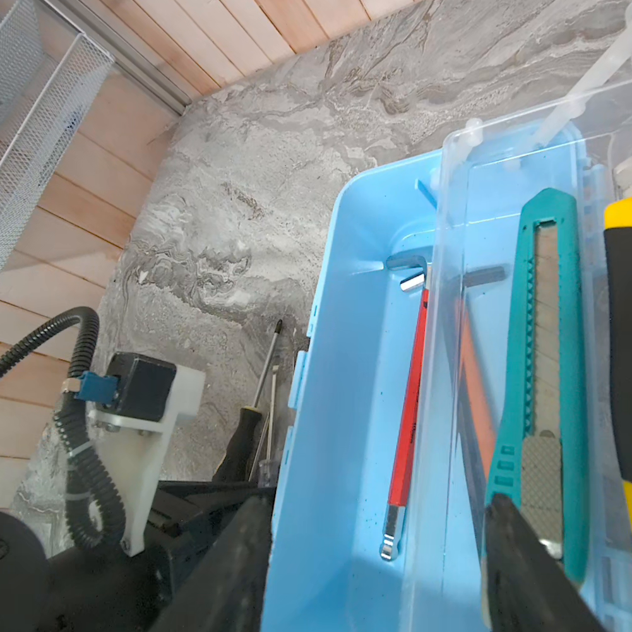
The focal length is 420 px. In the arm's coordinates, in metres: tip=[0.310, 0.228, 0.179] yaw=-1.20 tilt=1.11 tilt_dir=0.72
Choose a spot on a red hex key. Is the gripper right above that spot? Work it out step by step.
Red hex key: pixel (408, 398)
Where the gripper would land: (550, 532)
Offset right in the image ≈ -0.068 m
Offset up in the image ≈ 0.070 m
Image right, in the arm's axes = (cos(yaw), sin(yaw)) = (cos(-1.20), sin(-1.20)) = (0.362, -0.932)
Image up, in the arm's axes = (-sin(yaw), cos(yaw)) = (0.932, 0.362)
Move = offset right × image right + offset up × image up = -0.068 × (0.362, -0.932) + 0.070 × (0.932, 0.362) = (0.041, 0.089) m
Goal = tip + move = (0.310, 0.228) + (0.041, 0.089) = (0.351, 0.317) m
Distance to move = √(0.041² + 0.089²) = 0.098 m
Lined up (within 0.02 m)? 0.098 ≥ 0.02, so no
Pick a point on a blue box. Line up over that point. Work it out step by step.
Blue box: pixel (317, 432)
Where the gripper would land: (550, 532)
Offset right in the image ≈ -0.109 m
Offset up in the image ≈ 0.049 m
Image right, in the arm's axes = (cos(yaw), sin(yaw)) = (cos(-1.20), sin(-1.20)) = (0.362, -0.932)
Image up, in the arm's axes = (-sin(yaw), cos(yaw)) = (0.932, 0.362)
Move = offset right × image right + offset up × image up = -0.109 × (0.362, -0.932) + 0.049 × (0.932, 0.362) = (0.006, 0.119) m
Goal = tip + move = (0.310, 0.228) + (0.006, 0.119) = (0.316, 0.347) m
Distance to move = √(0.006² + 0.119²) = 0.119 m
Lined up to begin with (within 0.02 m)? 0.119 ≥ 0.02, so no
